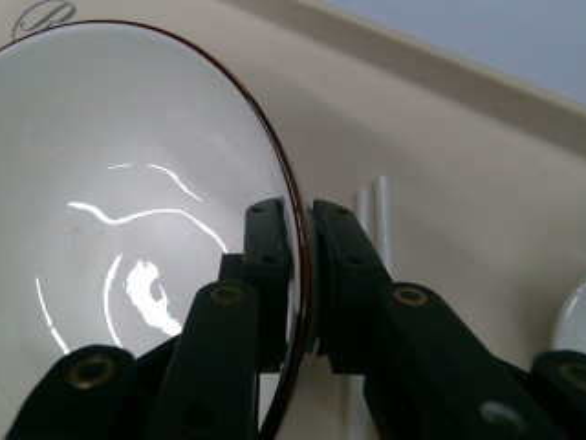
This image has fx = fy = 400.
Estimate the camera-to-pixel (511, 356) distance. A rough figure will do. 11 centimetres
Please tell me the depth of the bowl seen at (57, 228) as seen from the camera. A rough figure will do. 16 centimetres
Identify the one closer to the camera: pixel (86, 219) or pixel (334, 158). pixel (334, 158)
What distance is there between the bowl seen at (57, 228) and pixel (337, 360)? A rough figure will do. 14 centimetres
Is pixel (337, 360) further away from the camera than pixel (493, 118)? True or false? false
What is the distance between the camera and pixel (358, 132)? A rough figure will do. 13 centimetres
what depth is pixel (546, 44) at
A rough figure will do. 13 centimetres
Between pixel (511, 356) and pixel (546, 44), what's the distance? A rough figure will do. 9 centimetres
